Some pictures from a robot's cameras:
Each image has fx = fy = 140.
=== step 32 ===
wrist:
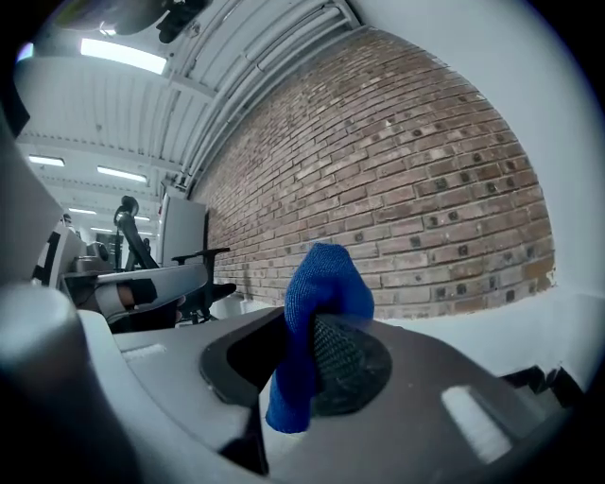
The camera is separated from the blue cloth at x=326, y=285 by 3.9 inches.
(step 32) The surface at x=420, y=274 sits 15.1 inches from the camera.
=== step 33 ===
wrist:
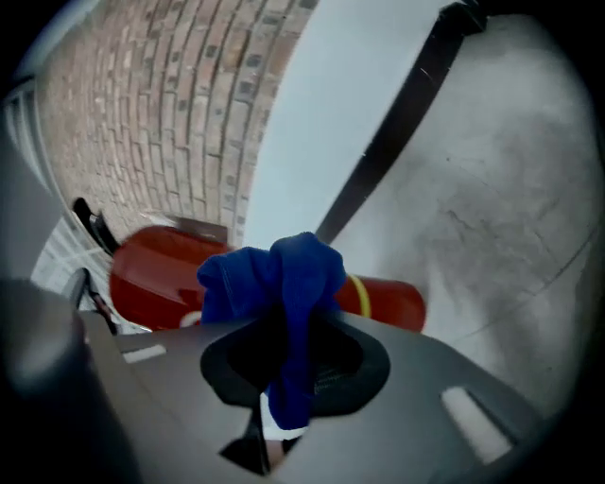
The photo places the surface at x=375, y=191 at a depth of 14.3 inches.
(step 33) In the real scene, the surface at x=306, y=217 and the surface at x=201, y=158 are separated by 15.2 inches, point to point.
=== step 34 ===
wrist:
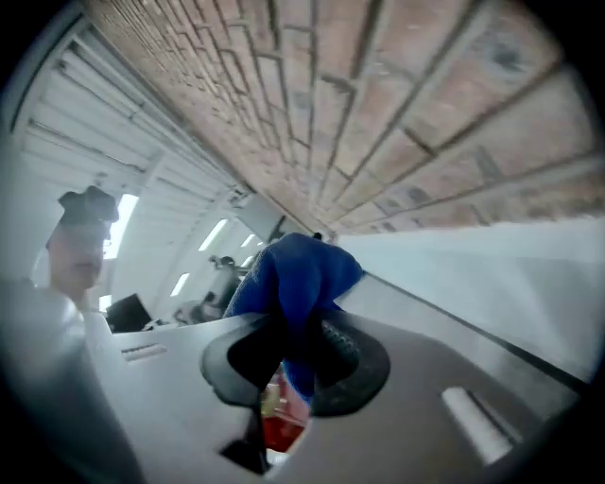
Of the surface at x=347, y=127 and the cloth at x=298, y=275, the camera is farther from the surface at x=347, y=127.
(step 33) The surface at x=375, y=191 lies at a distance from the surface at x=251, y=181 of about 14.4 inches.
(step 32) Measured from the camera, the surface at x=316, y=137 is 27.3 inches away.
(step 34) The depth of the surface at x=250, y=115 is 12.5 inches.
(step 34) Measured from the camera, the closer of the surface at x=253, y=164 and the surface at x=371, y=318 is the surface at x=371, y=318.
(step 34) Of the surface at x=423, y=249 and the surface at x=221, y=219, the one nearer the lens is the surface at x=423, y=249.
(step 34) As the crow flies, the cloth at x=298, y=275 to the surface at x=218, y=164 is 102.1 inches.
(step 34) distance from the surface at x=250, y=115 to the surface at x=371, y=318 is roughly 37.3 inches
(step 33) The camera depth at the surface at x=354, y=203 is 16.1 inches.
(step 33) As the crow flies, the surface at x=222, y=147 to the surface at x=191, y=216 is 13.1 inches.
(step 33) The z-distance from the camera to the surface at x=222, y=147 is 13.3 inches.
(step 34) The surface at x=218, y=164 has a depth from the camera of 78.1 inches.
